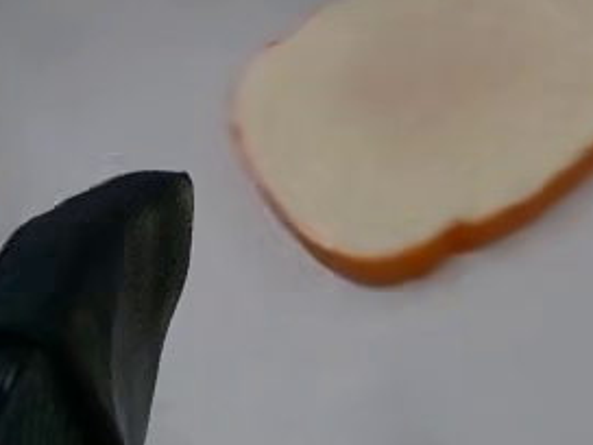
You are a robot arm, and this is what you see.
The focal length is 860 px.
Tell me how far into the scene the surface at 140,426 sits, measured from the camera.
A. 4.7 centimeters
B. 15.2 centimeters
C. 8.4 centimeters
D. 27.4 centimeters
C

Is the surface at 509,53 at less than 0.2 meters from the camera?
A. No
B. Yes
A

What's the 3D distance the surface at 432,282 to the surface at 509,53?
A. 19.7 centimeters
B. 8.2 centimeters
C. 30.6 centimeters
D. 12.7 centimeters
B

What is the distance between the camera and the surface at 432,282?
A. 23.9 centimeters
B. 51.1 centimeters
A

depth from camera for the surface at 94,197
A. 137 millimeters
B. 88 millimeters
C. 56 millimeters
B

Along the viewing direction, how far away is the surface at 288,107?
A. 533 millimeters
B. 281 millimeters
B

